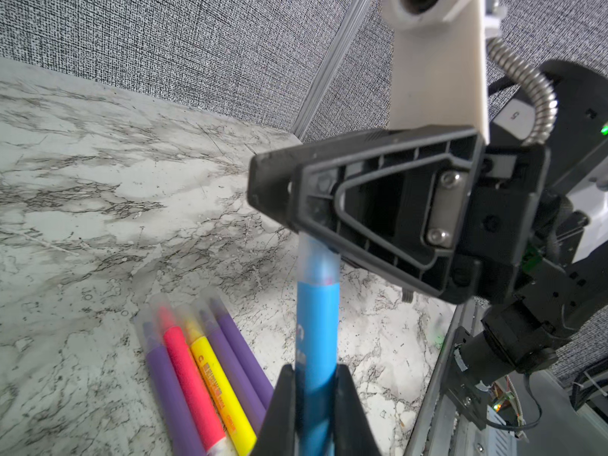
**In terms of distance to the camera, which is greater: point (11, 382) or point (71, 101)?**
point (71, 101)

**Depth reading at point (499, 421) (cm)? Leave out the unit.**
37.1

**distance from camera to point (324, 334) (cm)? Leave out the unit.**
8.2

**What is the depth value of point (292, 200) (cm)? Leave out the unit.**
6.2

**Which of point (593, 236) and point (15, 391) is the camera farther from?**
point (593, 236)

